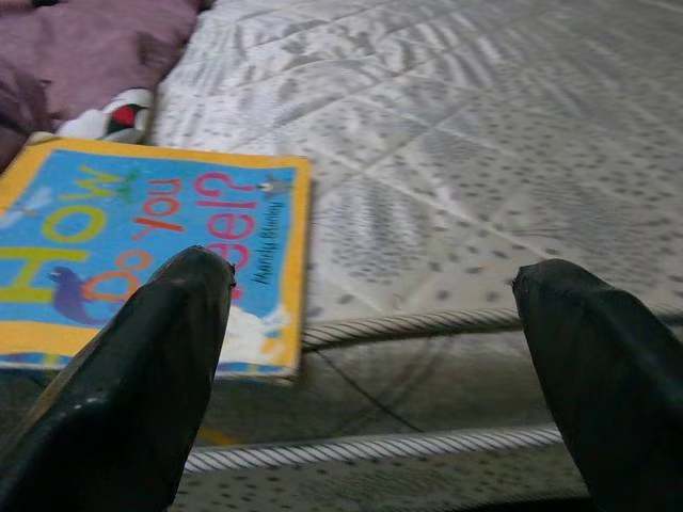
### Which sits in front relative to the camera, the point at (x=572, y=344) or the point at (x=269, y=116)?
point at (x=572, y=344)

### The point at (x=454, y=80) — depth, in mm? Number only.
460

### What's the spatial distance between the point at (x=588, y=361) and the point at (x=211, y=211), in mm? Number only.
227

### Which would the camera see as farther away: the point at (x=211, y=211) or the point at (x=588, y=361)?
point at (x=211, y=211)

### Next, the distance between the point at (x=394, y=184) and the point at (x=458, y=472). (Unit: mm) Number only.
197

### For this image, is the point at (x=394, y=184) less than 780 millimeters away from the camera?
yes

